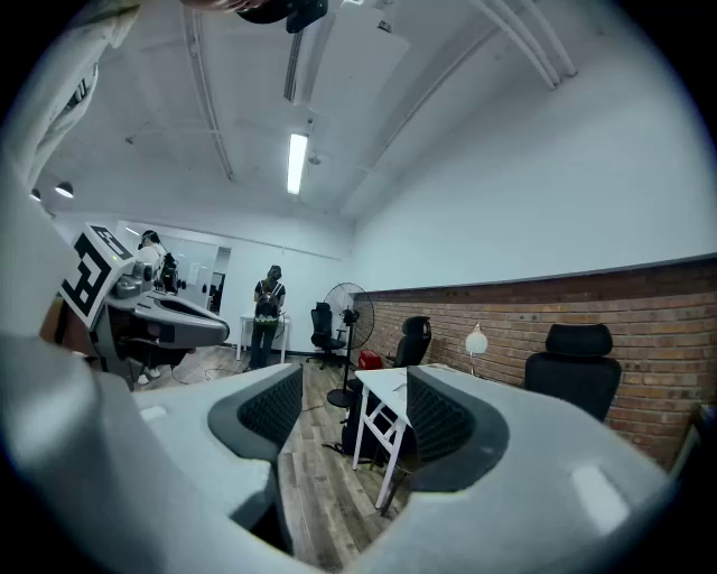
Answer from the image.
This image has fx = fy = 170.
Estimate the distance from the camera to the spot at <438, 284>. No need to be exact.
about 5 ft
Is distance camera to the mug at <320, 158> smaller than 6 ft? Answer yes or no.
I can't answer that: there isn't a mug in the photo.
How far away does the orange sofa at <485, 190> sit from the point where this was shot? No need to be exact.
This image doesn't seem to have an orange sofa in it.
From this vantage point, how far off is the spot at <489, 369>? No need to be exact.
about 3 ft
